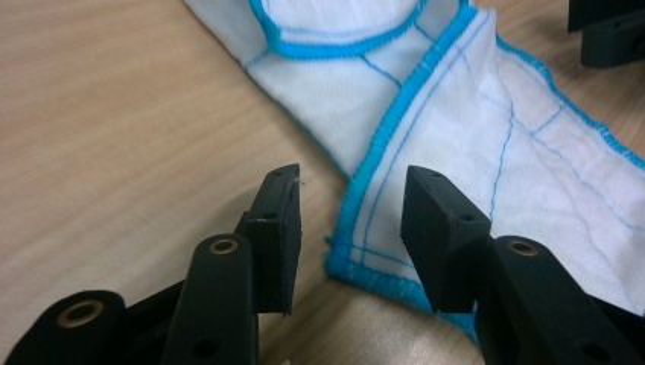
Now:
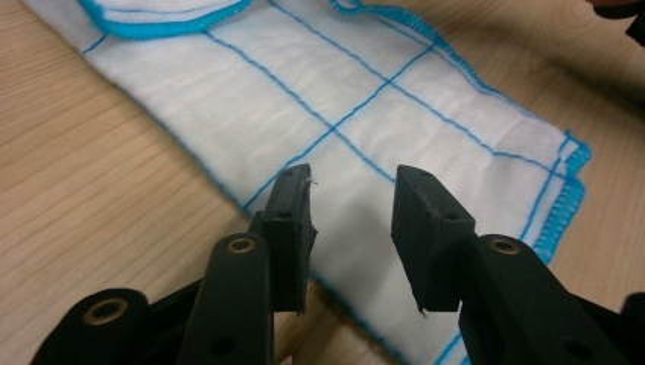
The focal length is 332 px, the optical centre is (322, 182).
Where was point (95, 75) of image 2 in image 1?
[253, 87]
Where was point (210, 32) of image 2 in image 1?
[367, 57]
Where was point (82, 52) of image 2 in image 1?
[245, 65]
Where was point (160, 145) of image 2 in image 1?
[317, 170]
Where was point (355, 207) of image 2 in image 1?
hidden
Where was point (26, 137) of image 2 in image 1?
[196, 147]
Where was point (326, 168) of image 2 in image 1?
hidden
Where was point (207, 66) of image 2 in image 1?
[365, 92]
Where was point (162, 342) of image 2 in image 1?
on the gripper
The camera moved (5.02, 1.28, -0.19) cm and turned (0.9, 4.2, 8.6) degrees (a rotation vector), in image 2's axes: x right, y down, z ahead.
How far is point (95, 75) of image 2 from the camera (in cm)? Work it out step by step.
Match in image 1: (253, 87)
Lens distortion: small
With the camera's turn undone = (253, 87) rotated by (-0.9, -4.2, -8.6) degrees = (214, 104)
Parallax in x = 214 - 95 = 119 px
Pixels from centre = 214 - 322 = -108 px
Depth = (focal length · move right - pixels from centre · move ahead) / parallax = (332 · 5.02 - (-108) · (-0.19)) / 119 = (1666.64 - 20.52) / 119 = 1646.12 / 119 = 13.8 cm
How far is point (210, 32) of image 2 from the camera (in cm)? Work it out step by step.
Match in image 1: (367, 57)
Lens distortion: small
With the camera's turn undone = (367, 57) rotated by (-0.9, -4.2, -8.6) degrees = (324, 60)
Parallax in x = 324 - 210 = 114 px
Pixels from centre = 324 - 322 = 2 px
Depth = (focal length · move right - pixels from centre · move ahead) / parallax = (332 · 5.02 - 2 · (-0.19)) / 114 = (1666.64 - (-0.38)) / 114 = 1667.02 / 114 = 14.6 cm
